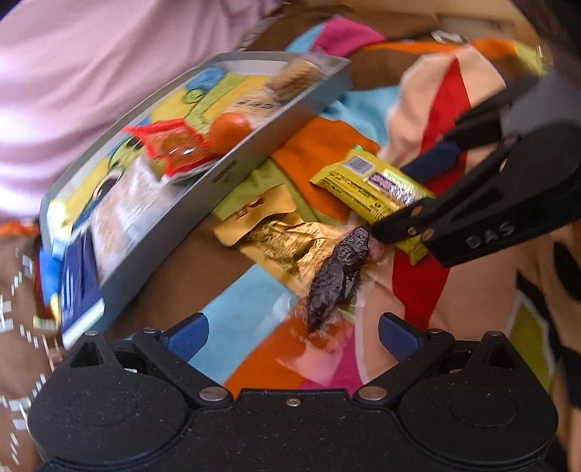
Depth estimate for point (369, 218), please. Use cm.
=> 18.2 centimeters
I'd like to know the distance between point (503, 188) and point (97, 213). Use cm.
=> 28.4 centimeters
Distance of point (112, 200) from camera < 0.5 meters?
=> Yes
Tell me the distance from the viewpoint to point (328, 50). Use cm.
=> 26.5 centimeters
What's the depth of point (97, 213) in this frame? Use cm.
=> 19.8 centimeters
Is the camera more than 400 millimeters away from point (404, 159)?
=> No
